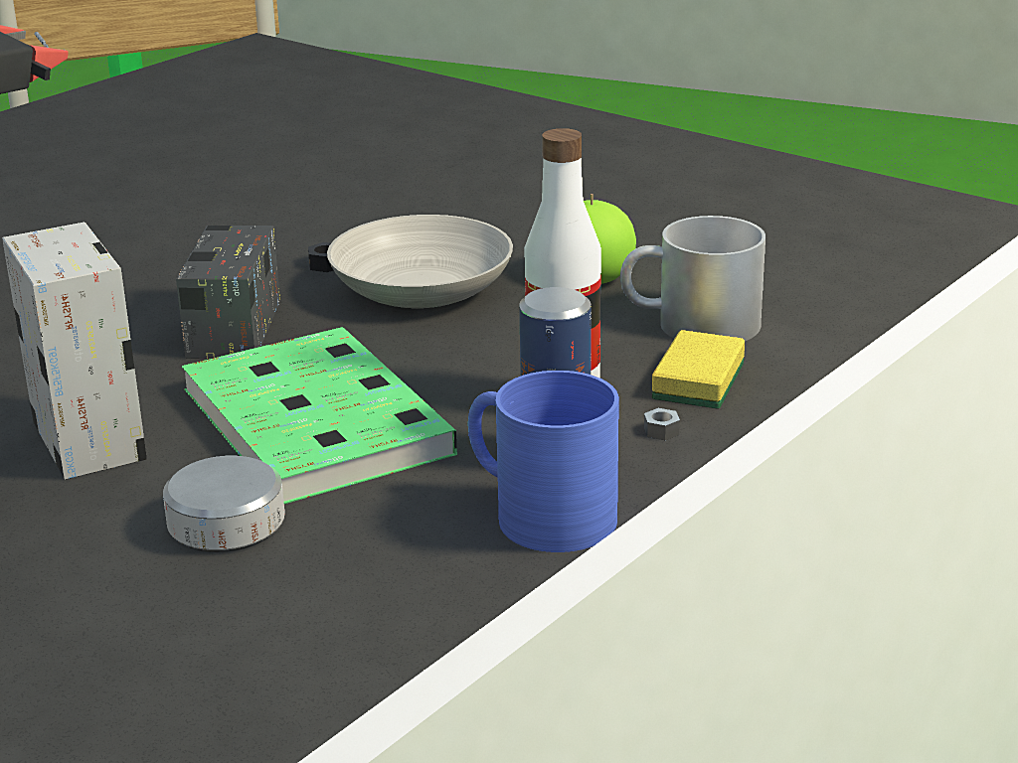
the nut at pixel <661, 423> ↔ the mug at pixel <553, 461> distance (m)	0.19
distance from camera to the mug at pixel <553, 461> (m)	1.15
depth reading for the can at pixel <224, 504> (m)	1.19
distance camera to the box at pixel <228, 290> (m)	1.44
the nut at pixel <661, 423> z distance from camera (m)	1.32
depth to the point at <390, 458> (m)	1.29
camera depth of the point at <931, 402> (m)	0.93
